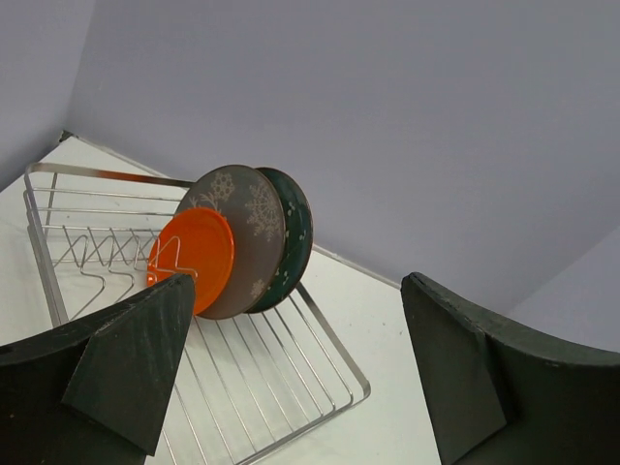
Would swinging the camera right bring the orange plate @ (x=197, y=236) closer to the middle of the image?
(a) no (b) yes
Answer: (a)
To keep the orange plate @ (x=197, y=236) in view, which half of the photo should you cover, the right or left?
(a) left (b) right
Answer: (b)
